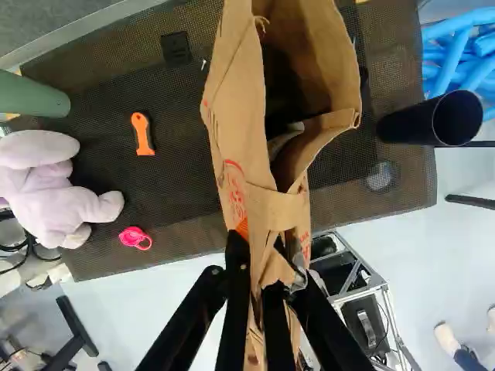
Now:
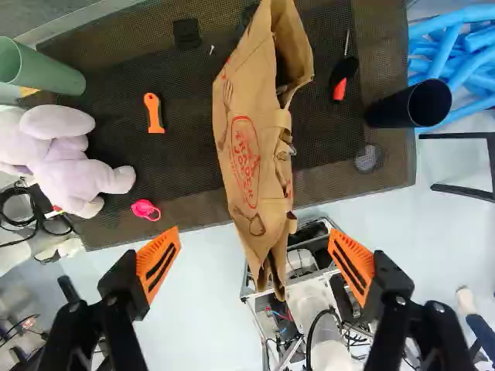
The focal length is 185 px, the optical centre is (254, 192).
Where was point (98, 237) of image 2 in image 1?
[85, 268]
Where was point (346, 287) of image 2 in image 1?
[359, 314]
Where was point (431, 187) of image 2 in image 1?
[446, 198]
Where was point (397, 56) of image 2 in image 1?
[410, 64]
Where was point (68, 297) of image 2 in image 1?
[66, 316]
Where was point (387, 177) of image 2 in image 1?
[403, 197]
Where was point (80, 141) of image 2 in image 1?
[63, 167]
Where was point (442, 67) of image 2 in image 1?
[452, 73]
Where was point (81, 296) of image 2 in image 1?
[78, 316]
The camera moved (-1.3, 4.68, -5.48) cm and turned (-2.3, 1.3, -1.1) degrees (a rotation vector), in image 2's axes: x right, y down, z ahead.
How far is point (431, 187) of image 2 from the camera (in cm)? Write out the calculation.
Match in image 1: (446, 198)
Lens distortion: small
Without the rotation = (446, 198) rotated by (2.3, -1.3, 1.1) degrees = (437, 194)
Disparity in y = 194 - 187 = 7 px, too small to triangulate
Depth by eye ≈ 119.2 cm
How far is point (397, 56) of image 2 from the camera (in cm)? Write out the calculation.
Match in image 1: (410, 64)
Lens distortion: small
Without the rotation = (410, 64) rotated by (2.3, -1.3, 1.1) degrees = (410, 58)
Disparity in x = 410 - 397 = 13 px
Pixels from centre = 410 - 254 = 156 px
Depth = (focal length * move right - pixels from centre * move ahead) / disparity = (185 * (-1.3) - 156 * (-5.48)) / 13 = (-240.5 - (-854.88)) / 13 = 614.38 / 13 = 47.3 cm
